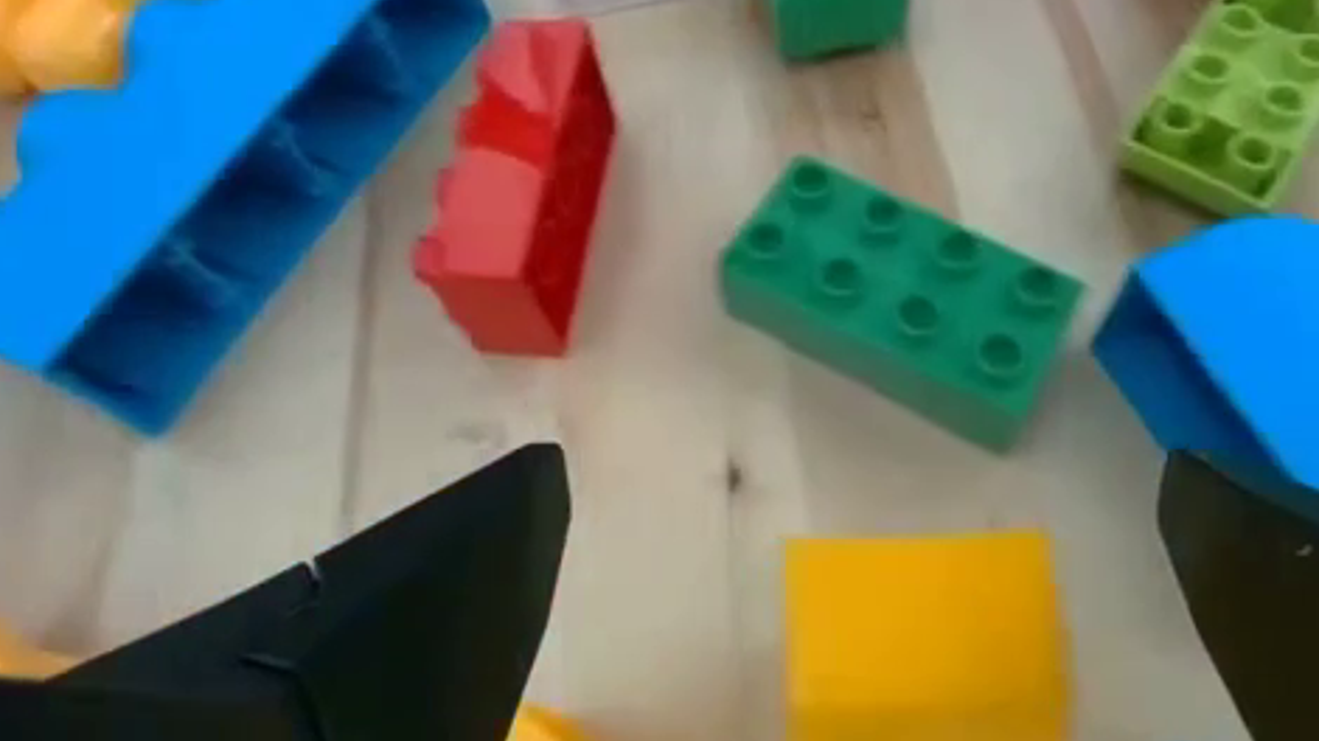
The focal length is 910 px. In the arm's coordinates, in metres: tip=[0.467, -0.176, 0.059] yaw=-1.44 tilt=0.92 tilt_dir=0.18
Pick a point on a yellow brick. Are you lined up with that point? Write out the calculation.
Yellow brick: pixel (921, 663)
Going straight down, the gripper lands at: (875, 507)
Error right in the image ≈ 0.005 m
Error up in the image ≈ -0.019 m
Image right, in the arm's axes = (cos(yaw), sin(yaw)) = (cos(-1.44), sin(-1.44)) = (0.130, -0.991)
Image up, in the arm's axes = (-sin(yaw), cos(yaw)) = (0.991, 0.130)
Move = error right × image right + error up × image up = 0.005 × (0.130, -0.991) + (-0.019) × (0.991, 0.130) = (-0.018, -0.007) m
Goal = tip + move = (0.467, -0.176) + (-0.018, -0.007) = (0.449, -0.183) m
Distance to move = √((-0.018)² + (-0.007)²) = 0.019 m
Lined up (within 0.02 m)? 0.019 < 0.02, so yes
